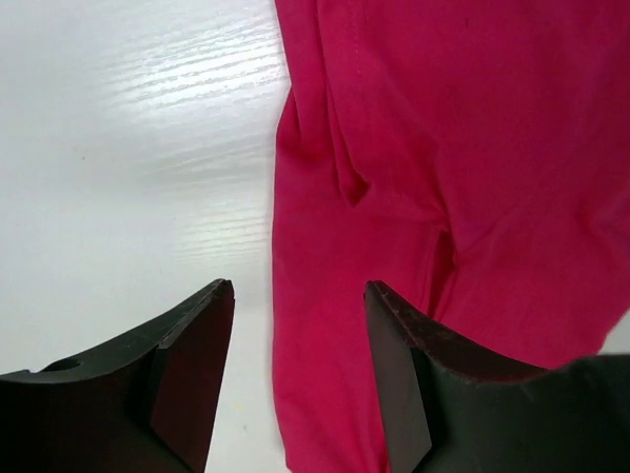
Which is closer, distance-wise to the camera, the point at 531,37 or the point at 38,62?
the point at 531,37

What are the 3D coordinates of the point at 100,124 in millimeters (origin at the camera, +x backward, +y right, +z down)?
(-215, -112, -58)

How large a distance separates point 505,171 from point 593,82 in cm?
5.1

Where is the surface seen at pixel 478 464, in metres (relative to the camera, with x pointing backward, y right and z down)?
(-0.057, 0.023, 0.032)

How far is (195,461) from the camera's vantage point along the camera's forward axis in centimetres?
10.5

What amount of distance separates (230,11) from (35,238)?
0.18 metres

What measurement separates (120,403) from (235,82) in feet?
0.56

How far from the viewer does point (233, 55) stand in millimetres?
197

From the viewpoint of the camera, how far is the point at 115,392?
0.211 feet

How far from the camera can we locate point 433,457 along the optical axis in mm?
70

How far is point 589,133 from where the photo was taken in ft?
0.63

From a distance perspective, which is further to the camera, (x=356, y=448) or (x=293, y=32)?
(x=356, y=448)

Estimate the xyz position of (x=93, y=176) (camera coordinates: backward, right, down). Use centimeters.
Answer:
(-22.7, -12.3, -3.3)

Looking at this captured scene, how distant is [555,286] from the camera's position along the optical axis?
23.0 centimetres

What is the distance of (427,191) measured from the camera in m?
0.20

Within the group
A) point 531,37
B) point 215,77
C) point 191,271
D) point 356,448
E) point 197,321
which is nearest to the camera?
point 197,321

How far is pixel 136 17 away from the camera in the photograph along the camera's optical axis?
7.57 inches

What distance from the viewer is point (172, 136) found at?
215mm

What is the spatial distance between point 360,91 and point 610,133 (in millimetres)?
118

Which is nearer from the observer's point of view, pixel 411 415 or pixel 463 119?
pixel 411 415

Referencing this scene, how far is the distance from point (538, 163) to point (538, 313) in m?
0.09

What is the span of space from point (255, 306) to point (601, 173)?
20.1 centimetres

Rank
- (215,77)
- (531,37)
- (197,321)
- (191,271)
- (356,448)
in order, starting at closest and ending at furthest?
(197,321), (531,37), (215,77), (191,271), (356,448)
